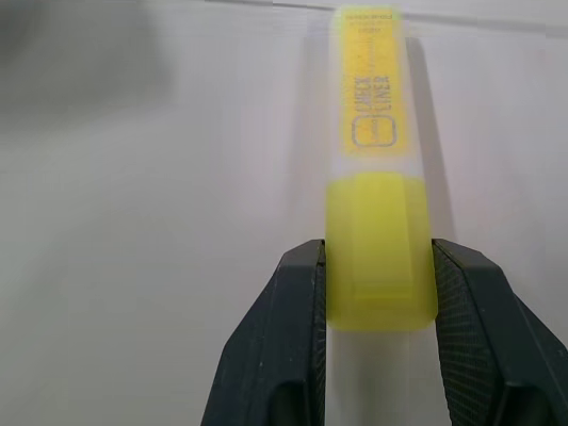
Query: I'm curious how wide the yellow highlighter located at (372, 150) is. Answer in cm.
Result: 2.2
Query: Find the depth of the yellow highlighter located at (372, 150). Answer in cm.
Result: 10.2
